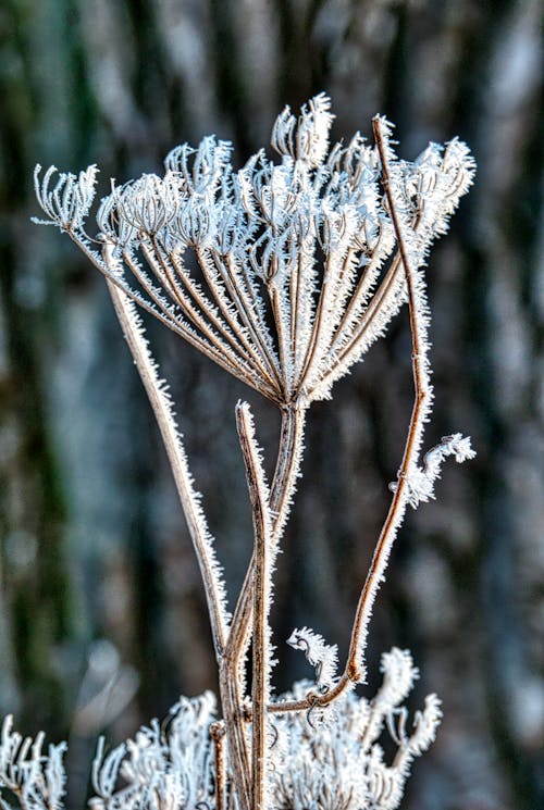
1. How far apart, point to point, are the spot at (294,201) and the frost-covered plant located at (291,349)?
Best guess: 0.034m.
2. What distance is the spot at (294,201) from the camera at?
Its depth is about 0.266m.
3. What's the length of the vector from the spot at (419,173) to the thin twig located at (404,470)?
Around 0.068m, point to point.
